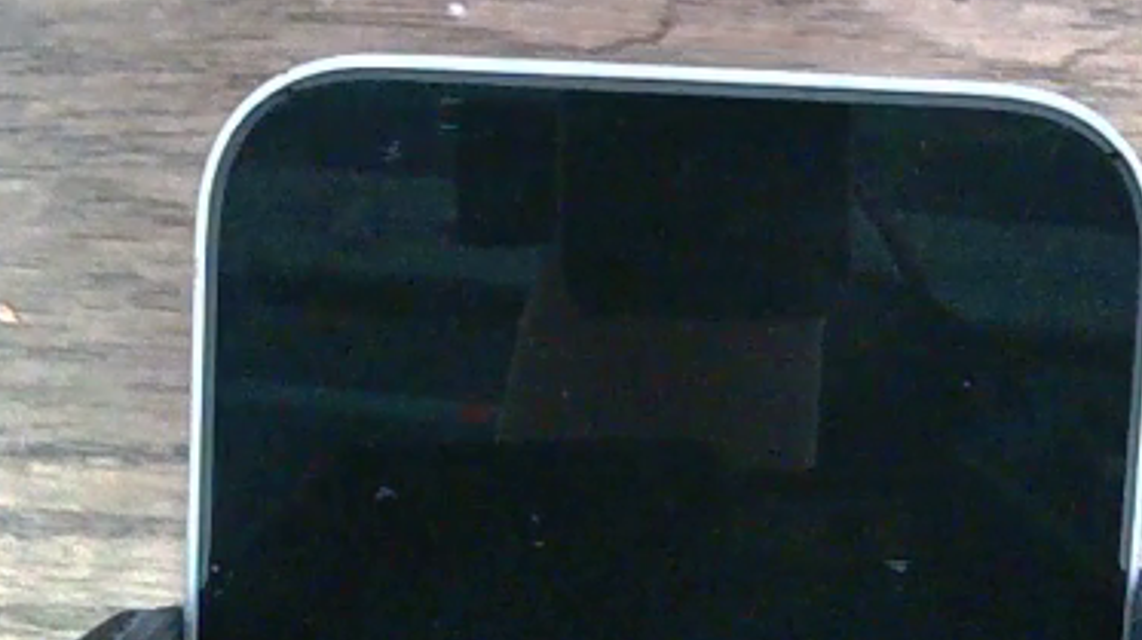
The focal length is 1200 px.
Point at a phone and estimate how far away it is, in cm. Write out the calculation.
Position in the image: (672, 424)
Edges: (194, 505), (1136, 534)
Apparent size = √((1136 − 194)² + (534 − 505)²) = 942 px
Actual size ≈ 7.0 cm
Distance = focal length × actual size ÷ apparent size = 1200 × 7.0 ÷ 942 = 8.9 cm
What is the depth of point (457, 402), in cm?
8.9
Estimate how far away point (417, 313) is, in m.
0.088
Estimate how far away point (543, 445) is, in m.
0.089
